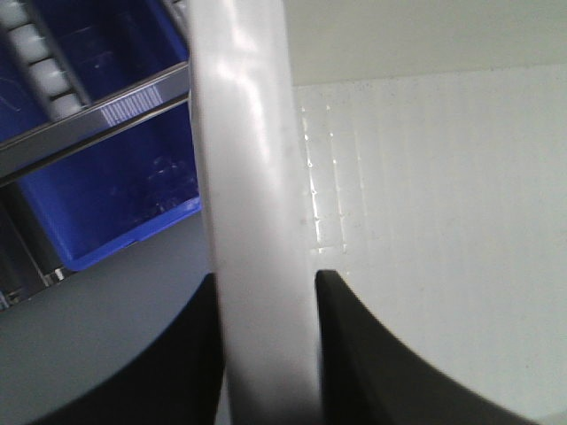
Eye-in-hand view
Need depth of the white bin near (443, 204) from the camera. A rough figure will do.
Maybe 306 mm.
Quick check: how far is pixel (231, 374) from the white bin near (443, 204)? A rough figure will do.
About 258 mm apart.
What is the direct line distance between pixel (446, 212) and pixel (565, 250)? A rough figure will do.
roughly 97 mm
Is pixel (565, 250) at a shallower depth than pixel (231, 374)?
no
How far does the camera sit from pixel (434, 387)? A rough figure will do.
Close to 68 mm.
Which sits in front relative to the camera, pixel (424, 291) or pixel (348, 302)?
Pixel (348, 302), by the look of it.
